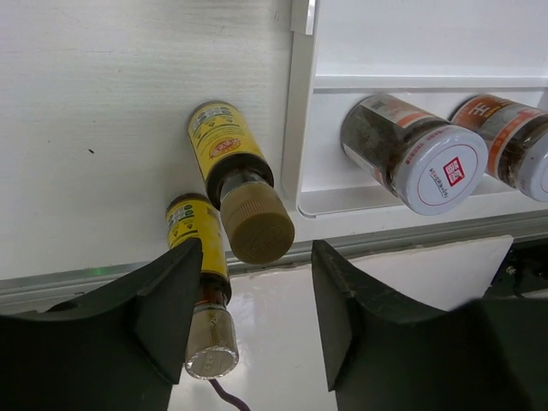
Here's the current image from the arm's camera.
3D distance between the spot at (169,299) and the yellow bottles at (224,145):
3.9 inches
the spot at (62,259) camera depth:
11.3 inches
viewer distance to the yellow bottles at (224,145):
7.1 inches
the spot at (431,348) depth from viewpoint:
1.8 inches
nearer to lens (the spot at (372,336) / the spot at (103,255)):
The spot at (372,336)
the spot at (31,263) z-depth:
11.1 inches
line length the spot at (62,259) to the spot at (431,348):
12.4 inches
the spot at (103,255) → the spot at (31,263) length:
2.2 inches
